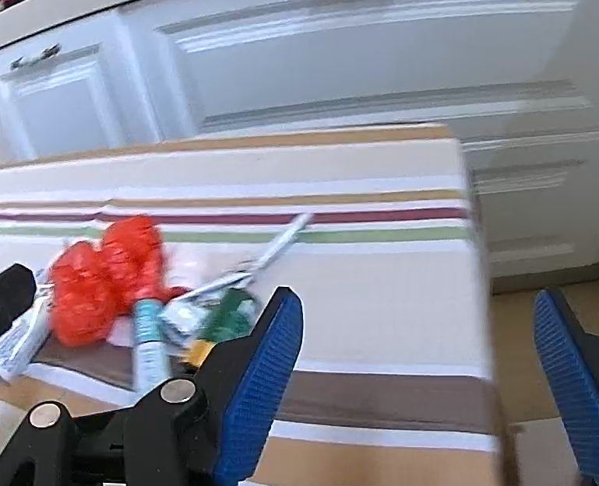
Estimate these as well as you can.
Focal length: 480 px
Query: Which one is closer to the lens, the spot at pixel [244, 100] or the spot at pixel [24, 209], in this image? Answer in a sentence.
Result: The nearer one is the spot at pixel [24, 209].
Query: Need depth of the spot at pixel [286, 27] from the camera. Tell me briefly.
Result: About 640 millimetres.
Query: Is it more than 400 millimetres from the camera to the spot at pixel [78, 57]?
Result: yes
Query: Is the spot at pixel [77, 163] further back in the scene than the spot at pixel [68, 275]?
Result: yes
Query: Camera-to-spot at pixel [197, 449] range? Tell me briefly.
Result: 75 millimetres from the camera.
